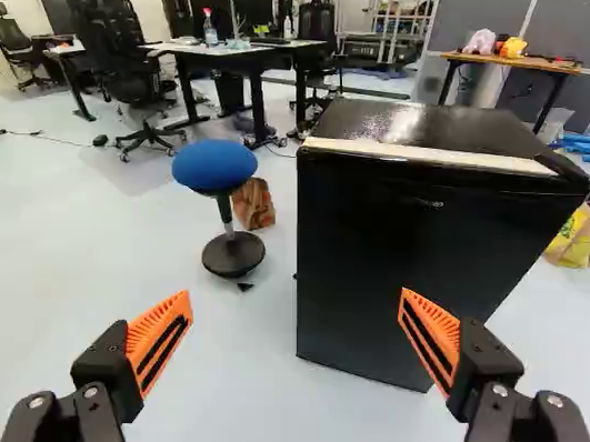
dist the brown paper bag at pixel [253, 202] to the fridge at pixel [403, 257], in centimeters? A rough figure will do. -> Looks like 101 cm.
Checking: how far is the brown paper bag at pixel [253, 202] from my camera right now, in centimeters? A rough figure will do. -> Looks like 143 cm.
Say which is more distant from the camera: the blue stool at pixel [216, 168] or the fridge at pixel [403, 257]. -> The blue stool, it's more distant.
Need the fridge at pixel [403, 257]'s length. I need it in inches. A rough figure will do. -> Around 37 in, longest side.
